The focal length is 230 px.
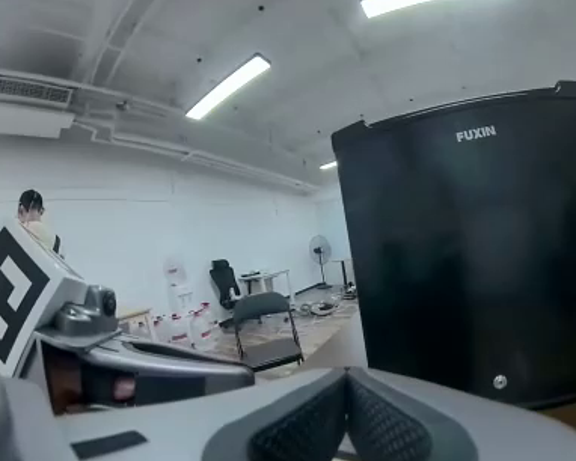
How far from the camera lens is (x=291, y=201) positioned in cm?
610.8

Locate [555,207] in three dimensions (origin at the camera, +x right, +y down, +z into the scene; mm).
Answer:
(324, -43, 162)

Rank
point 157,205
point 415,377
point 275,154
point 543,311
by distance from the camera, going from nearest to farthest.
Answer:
point 543,311, point 415,377, point 157,205, point 275,154

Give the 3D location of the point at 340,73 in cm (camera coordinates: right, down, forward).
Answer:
(72.2, -262.3, 336.8)

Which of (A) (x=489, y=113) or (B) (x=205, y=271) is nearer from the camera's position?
(A) (x=489, y=113)

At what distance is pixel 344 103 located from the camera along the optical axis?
422.1cm

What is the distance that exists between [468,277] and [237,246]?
457.1cm

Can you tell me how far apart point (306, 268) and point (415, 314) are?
5.843 metres

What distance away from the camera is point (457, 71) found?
285.8 centimetres

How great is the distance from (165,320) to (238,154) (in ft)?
10.330

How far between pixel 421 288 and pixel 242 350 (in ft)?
5.546

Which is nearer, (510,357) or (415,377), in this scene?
(510,357)

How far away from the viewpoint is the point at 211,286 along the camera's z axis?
399.2cm

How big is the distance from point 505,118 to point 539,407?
1.452 feet

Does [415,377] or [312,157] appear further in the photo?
[312,157]

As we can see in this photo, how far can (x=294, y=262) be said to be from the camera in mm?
5721

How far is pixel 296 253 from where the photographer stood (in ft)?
19.164

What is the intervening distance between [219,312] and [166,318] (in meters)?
1.068

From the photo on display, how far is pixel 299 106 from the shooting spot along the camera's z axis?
4.293 metres

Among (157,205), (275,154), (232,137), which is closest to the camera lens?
(157,205)

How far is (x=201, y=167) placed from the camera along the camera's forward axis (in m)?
4.338

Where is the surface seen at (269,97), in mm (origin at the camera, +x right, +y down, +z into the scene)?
(-417, -2383, 3942)

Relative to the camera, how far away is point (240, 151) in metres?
4.534
